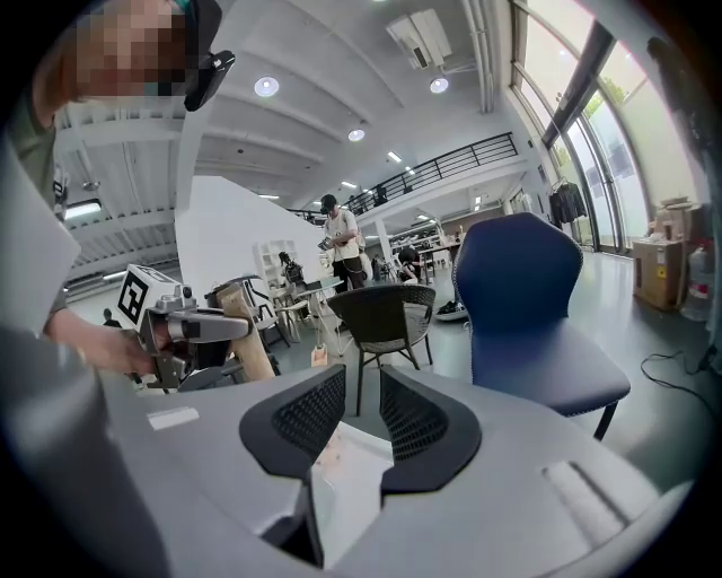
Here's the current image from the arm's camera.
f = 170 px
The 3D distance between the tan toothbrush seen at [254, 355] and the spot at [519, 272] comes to 0.74 m.
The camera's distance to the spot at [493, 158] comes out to 3.50 m.
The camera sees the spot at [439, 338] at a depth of 1.40 m.
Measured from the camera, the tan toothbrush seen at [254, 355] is 0.19 m away.
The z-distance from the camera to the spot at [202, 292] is 2.05 m.
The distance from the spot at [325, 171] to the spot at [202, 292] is 6.41 m.
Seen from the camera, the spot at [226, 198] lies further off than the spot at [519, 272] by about 2.30 m.
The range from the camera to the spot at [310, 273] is 4.53 m.
